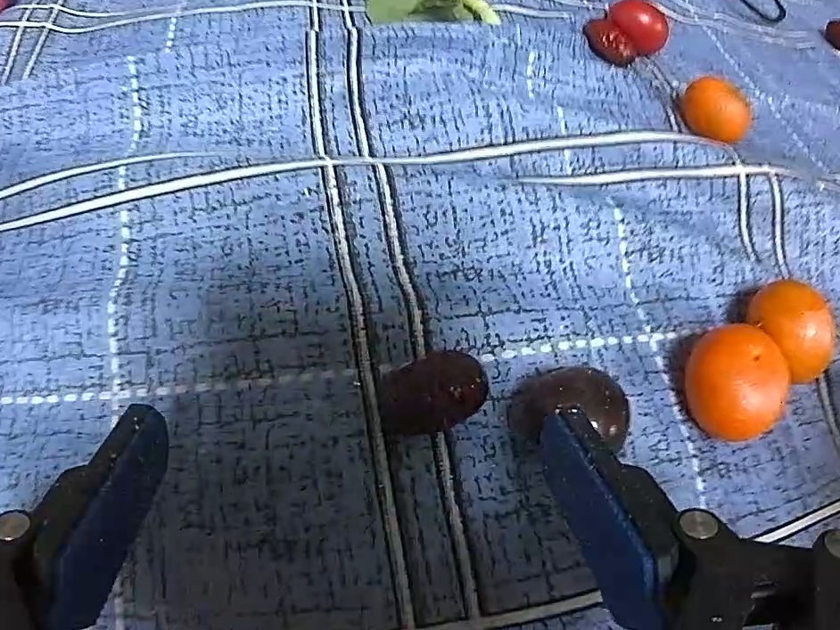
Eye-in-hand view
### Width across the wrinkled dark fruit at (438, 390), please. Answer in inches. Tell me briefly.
The wrinkled dark fruit at (438, 390) is approximately 0.7 in in width.

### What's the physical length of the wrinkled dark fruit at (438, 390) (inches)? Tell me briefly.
The maximum extent of the wrinkled dark fruit at (438, 390) is roughly 1.1 in.

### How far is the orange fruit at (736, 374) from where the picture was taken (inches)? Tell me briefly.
The z-distance from the camera to the orange fruit at (736, 374) is 4.6 in.

